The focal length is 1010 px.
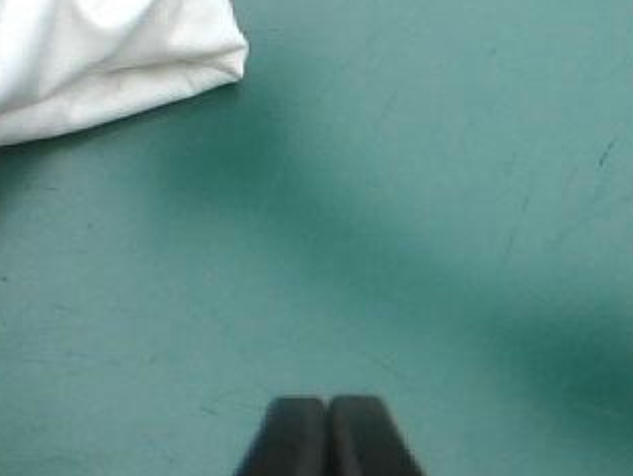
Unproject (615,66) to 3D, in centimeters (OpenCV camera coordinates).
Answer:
(15.4, -8.9, 51.9)

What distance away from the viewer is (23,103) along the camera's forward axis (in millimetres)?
430

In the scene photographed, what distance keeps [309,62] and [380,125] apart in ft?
0.153

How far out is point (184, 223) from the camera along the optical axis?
440mm

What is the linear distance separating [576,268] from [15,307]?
9.80 inches

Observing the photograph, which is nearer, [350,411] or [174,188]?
[350,411]

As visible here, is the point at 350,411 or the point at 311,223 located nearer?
the point at 350,411

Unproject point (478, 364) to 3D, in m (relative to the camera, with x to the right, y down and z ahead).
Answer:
(0.070, 0.055, 0.440)

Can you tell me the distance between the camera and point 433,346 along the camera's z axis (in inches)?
17.30

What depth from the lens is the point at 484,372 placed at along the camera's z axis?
0.439 meters

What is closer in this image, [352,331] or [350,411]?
[350,411]

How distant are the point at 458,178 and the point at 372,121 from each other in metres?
0.049

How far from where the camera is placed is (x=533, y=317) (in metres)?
0.454

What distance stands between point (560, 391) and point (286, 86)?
0.613ft

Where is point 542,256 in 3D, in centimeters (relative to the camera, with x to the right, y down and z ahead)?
(10.4, 0.8, 46.7)

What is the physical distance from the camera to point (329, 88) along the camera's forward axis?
0.482 metres

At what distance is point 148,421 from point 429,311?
0.130 m

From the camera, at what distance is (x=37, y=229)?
42.6 cm

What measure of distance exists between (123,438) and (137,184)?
111 millimetres

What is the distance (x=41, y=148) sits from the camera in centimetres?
44.2

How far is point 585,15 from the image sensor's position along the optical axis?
52.9cm
